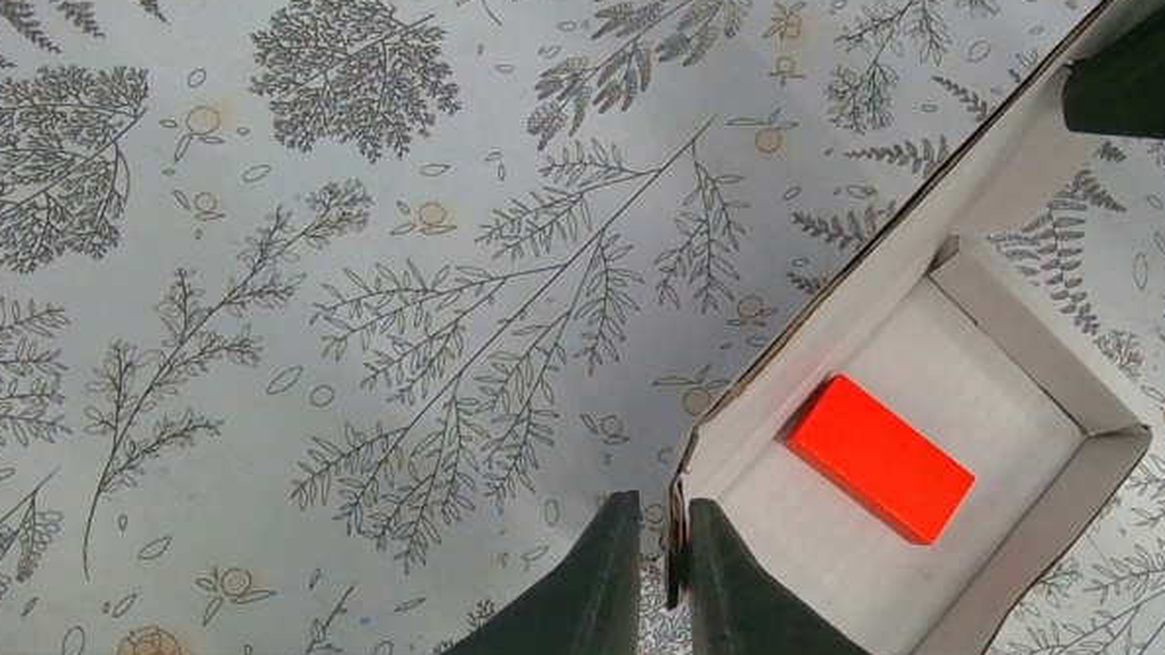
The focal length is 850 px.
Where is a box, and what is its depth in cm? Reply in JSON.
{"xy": [928, 322], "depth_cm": 26.6}
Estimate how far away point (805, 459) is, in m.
0.25
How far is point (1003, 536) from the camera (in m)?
0.26
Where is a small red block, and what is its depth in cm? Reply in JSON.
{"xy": [852, 436], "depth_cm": 24.1}
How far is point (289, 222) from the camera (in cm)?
24.6
